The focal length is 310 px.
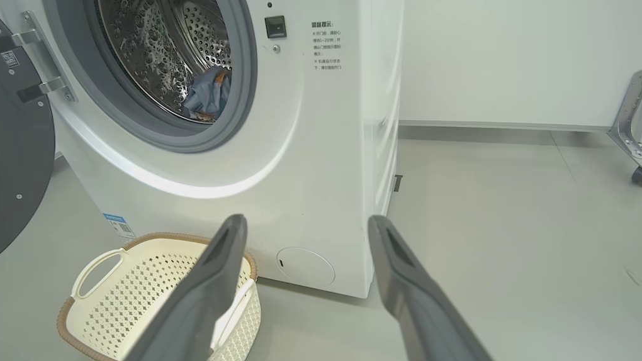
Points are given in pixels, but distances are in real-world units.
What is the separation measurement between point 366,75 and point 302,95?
7.4cm

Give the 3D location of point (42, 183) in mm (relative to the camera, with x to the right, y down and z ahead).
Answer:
(-464, 2, 476)

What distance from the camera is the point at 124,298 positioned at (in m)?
0.545

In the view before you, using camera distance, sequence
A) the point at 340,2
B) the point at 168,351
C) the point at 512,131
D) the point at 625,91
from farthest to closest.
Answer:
the point at 512,131
the point at 625,91
the point at 340,2
the point at 168,351

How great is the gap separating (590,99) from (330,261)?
98.9 centimetres

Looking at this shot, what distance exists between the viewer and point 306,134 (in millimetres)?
404

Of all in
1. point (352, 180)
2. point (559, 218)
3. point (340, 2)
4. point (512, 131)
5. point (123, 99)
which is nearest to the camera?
point (340, 2)

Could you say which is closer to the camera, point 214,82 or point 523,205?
point 214,82

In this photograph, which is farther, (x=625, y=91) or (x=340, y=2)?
(x=625, y=91)

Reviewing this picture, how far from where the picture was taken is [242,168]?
0.487m

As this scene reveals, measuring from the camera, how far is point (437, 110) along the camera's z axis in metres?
1.120

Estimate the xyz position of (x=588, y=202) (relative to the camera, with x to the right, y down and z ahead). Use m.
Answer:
(0.684, 0.057, 0.828)

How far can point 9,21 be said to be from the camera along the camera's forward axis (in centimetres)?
43.9

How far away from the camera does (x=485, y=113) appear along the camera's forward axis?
1.090 metres

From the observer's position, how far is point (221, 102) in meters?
0.584

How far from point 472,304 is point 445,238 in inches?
7.57

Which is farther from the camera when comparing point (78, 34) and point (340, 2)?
point (78, 34)

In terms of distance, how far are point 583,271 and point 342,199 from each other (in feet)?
1.826

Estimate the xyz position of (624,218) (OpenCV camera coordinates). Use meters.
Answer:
(0.721, 0.091, 0.762)

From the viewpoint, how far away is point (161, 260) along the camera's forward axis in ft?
1.955

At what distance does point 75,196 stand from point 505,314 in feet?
4.356

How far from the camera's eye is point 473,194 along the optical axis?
0.898 m

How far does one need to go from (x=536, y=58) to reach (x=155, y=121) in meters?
1.041
